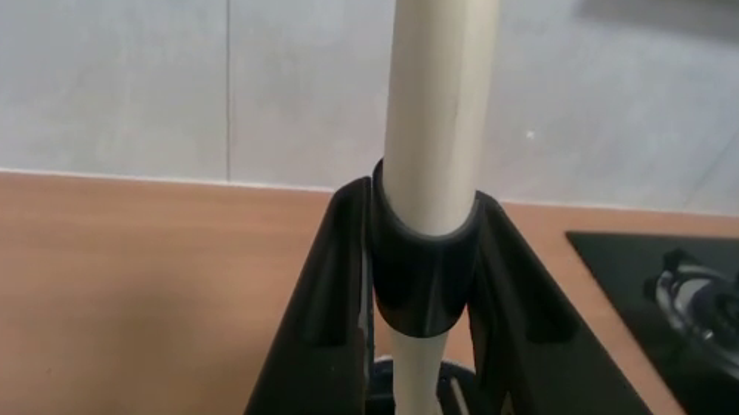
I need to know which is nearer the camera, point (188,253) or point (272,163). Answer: point (188,253)
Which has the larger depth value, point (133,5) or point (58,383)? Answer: point (133,5)
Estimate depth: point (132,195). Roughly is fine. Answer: approx. 0.59 m
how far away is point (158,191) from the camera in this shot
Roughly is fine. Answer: approx. 0.61 m
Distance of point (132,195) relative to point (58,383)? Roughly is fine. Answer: approx. 0.26 m
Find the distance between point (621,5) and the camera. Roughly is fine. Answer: approx. 0.60 m
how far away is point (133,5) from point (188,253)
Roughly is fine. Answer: approx. 0.28 m
